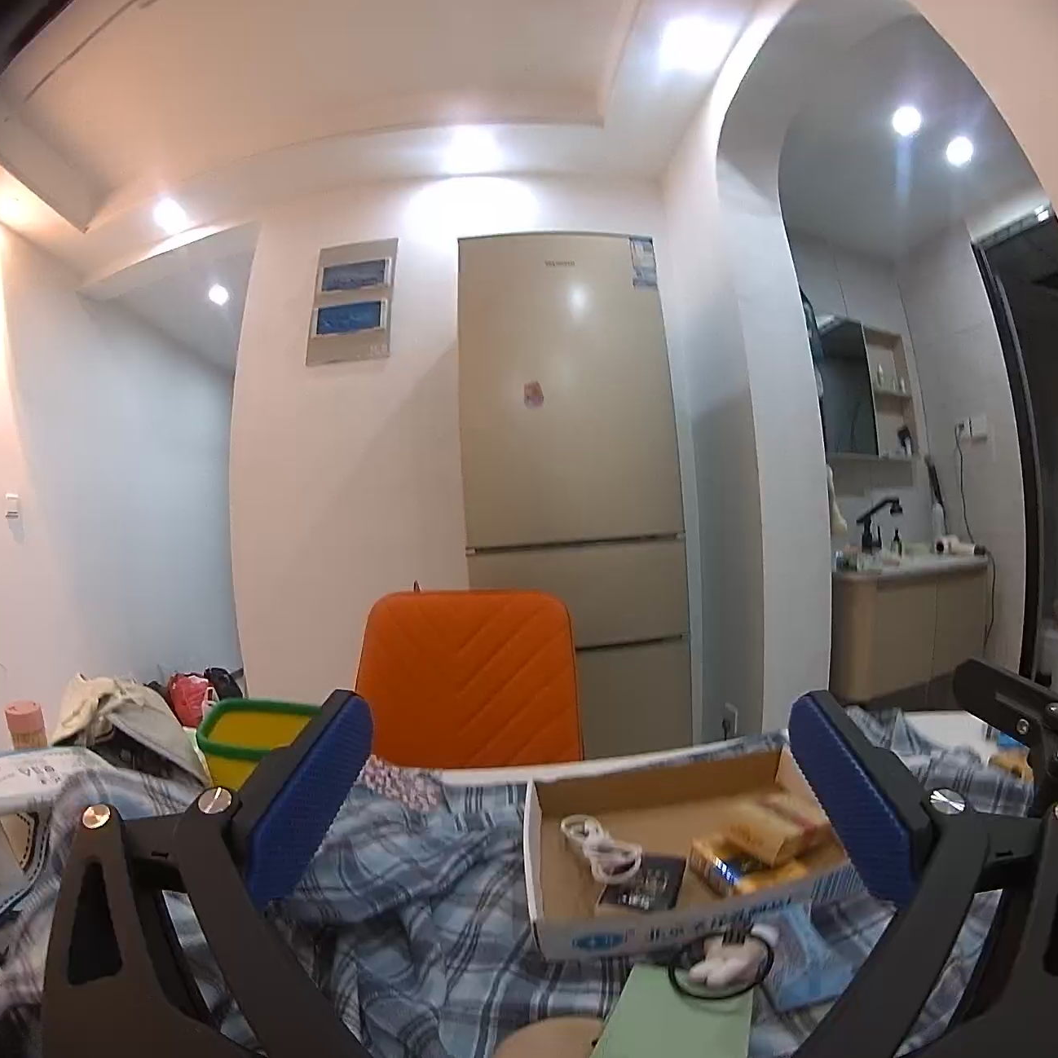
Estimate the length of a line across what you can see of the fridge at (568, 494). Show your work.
Actual size: about 51.3 cm
Edge pixels: (465, 501), (680, 488)
Size in the image = sqrt((680 - 465)^2 + (501 - 488)^2) = 215 px
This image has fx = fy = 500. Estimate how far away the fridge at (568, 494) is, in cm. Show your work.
Distance = focal length * actual size / size in the image = 500 * 51.3 / 215 = 119.3 cm
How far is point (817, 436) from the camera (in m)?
1.341
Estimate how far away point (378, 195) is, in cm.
153.3
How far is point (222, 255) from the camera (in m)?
1.617
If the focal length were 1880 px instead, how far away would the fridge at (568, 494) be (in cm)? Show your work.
Distance = focal length * actual size / size in the image = 1880 * 51.3 / 215 = 448.6 cm
